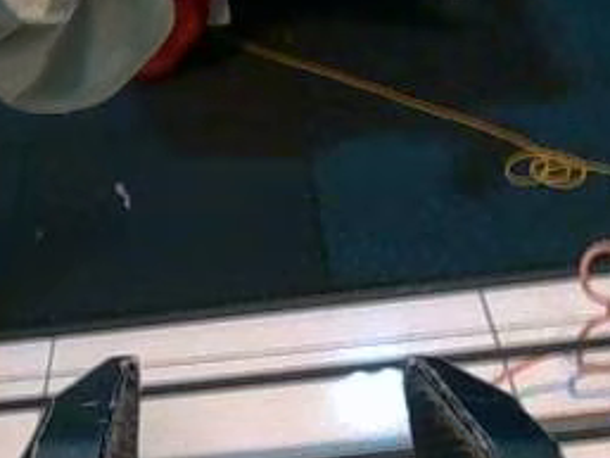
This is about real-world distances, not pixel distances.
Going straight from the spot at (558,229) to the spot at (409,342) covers 25.0 cm.
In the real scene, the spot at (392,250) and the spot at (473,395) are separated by 109.7 cm, point to point.
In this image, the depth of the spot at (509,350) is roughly 98.1 cm.
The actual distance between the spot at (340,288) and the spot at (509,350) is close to 23.9 cm.
